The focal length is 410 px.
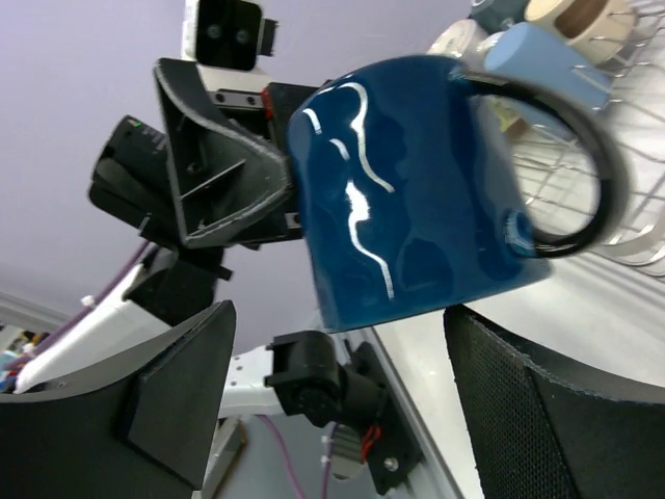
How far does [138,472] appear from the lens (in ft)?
0.266

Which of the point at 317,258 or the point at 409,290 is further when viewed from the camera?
the point at 317,258

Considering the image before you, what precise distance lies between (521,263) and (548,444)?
0.056 meters

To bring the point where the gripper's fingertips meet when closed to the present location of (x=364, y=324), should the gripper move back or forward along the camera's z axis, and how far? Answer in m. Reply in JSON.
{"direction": "back", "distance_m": 0.030}

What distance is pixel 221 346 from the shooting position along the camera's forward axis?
0.136 metres

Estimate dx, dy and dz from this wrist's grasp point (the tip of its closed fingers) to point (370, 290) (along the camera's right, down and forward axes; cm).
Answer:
(1.0, -0.8, -3.1)

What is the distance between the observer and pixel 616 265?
13.50 inches

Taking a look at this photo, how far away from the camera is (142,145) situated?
278 millimetres

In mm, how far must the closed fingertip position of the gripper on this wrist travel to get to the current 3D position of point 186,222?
96

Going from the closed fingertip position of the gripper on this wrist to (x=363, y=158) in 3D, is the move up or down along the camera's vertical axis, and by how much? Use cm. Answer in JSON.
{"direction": "up", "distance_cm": 4.6}

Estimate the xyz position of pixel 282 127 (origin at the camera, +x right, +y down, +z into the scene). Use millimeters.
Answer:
(-35, -76, 242)

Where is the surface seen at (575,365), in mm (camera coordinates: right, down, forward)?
(52, 24, 89)

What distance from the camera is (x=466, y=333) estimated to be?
0.416 feet

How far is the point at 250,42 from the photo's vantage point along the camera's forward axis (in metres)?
0.256

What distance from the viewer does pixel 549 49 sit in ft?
1.218

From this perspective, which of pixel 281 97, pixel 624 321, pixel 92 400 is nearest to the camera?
pixel 92 400

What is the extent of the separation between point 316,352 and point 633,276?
0.299 m

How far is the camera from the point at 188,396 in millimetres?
107

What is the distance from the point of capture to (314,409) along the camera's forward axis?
0.430m

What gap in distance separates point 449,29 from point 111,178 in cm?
42.3

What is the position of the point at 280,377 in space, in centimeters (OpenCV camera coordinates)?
(-6.3, 12.6, 42.1)

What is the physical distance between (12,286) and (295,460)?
1.697 feet

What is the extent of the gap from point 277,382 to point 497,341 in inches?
13.74

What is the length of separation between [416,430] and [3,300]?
0.647 metres

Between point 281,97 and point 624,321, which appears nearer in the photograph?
point 281,97

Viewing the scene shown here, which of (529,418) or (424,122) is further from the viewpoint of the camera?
(424,122)

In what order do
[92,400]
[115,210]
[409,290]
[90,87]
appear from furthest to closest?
[90,87]
[115,210]
[409,290]
[92,400]
